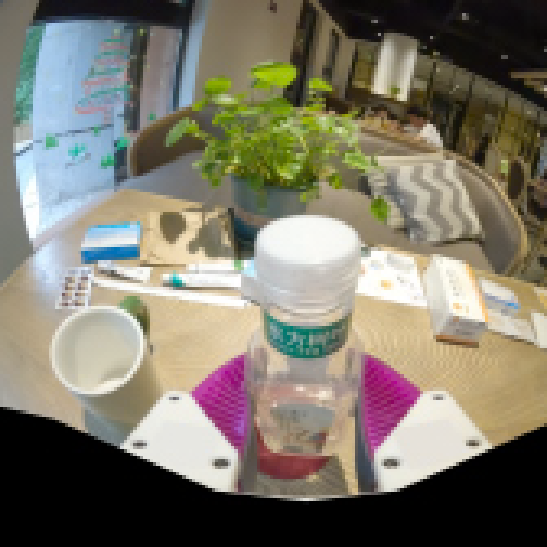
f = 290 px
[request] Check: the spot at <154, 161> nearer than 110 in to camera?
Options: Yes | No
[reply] Yes
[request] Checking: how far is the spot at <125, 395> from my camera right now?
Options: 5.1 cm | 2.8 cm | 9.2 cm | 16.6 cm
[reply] 16.6 cm
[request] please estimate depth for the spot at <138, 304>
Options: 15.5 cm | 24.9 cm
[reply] 24.9 cm
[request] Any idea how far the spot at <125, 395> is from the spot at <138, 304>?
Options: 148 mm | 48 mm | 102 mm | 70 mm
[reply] 102 mm
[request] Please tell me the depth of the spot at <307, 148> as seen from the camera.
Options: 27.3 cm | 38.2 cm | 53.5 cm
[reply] 38.2 cm
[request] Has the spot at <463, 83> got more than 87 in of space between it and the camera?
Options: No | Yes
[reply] Yes
